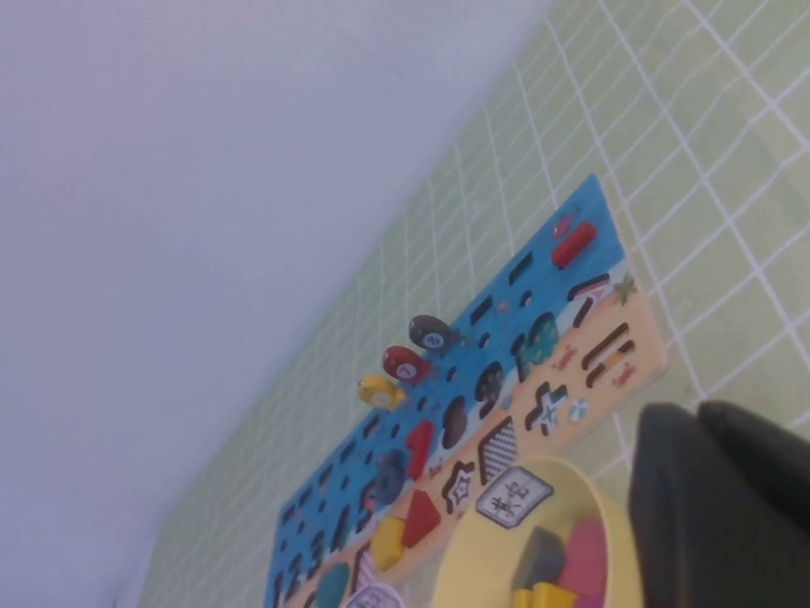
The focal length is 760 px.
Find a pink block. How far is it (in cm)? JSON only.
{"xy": [584, 575], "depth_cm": 33.5}
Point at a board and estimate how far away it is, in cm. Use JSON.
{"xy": [558, 342], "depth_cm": 45.3}
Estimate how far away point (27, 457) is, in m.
1.033
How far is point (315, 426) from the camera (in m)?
0.782
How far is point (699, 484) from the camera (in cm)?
8.8
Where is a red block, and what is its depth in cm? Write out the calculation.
Pixel: (423, 518)
Endpoints: (417, 542), (428, 496)
Apparent size = sqrt((428 - 417)**2 + (542 - 496)**2) = 47 px
Physical size ~ 3.0 cm
Distance = focal length * physical size / apparent size = 760 * 3.0 / 47 = 48.5 cm
